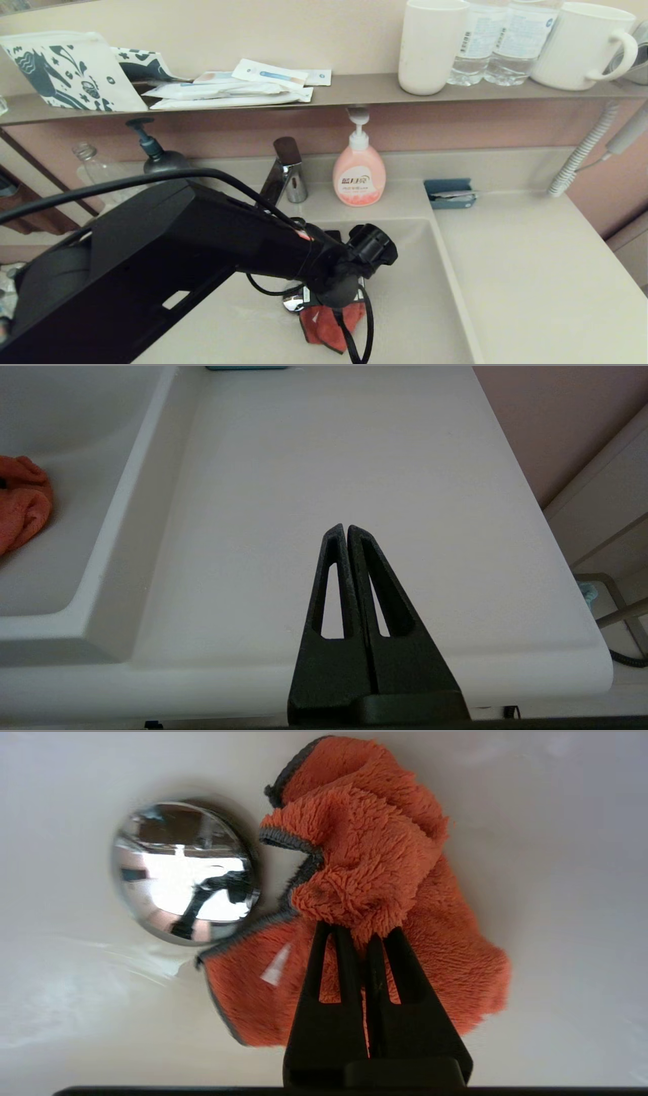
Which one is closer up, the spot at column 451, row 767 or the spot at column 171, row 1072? the spot at column 451, row 767
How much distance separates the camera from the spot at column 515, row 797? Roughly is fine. approx. 0.14 m
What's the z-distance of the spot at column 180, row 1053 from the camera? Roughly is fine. approx. 0.20 m
